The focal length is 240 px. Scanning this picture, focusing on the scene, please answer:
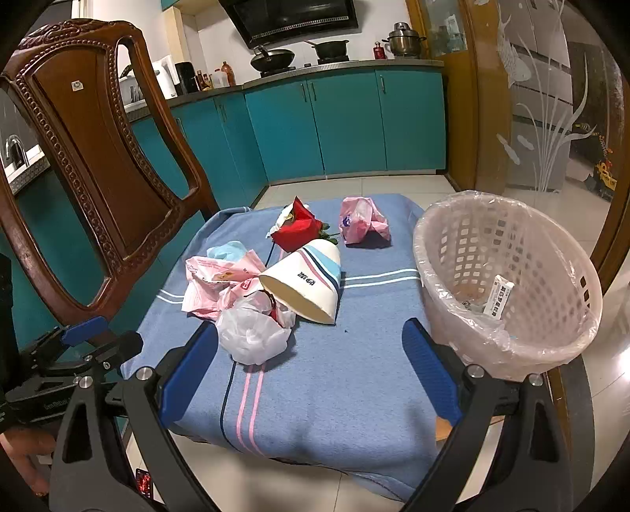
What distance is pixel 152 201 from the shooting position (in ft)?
1.144

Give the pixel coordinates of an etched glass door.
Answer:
(543, 118)

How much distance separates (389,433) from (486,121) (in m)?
1.158

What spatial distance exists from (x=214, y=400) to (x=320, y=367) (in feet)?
0.391

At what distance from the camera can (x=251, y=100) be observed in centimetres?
129.1

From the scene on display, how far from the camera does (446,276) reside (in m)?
0.367

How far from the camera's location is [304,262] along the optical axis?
0.870 feet

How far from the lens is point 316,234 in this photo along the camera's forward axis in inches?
14.08

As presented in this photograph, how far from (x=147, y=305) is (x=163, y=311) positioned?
6.6 cm

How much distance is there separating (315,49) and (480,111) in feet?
3.902

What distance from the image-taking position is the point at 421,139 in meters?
1.284

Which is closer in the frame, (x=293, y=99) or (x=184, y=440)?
(x=184, y=440)

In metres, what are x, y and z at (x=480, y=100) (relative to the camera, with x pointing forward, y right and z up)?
(0.706, 0.747, 0.689)

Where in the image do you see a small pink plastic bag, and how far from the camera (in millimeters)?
[362,221], 316 millimeters

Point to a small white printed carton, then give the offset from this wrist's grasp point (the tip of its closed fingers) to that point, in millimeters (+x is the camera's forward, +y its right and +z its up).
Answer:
(498,295), offset (192, 319, -32)

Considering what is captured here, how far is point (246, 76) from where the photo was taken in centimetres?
153.2

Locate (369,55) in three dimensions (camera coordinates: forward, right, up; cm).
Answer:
(130.0, 42.5, 148.2)

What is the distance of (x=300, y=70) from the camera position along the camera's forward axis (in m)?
1.124

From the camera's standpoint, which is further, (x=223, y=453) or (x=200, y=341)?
(x=223, y=453)

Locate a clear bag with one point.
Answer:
(512,355)

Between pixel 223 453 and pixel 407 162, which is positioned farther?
pixel 407 162
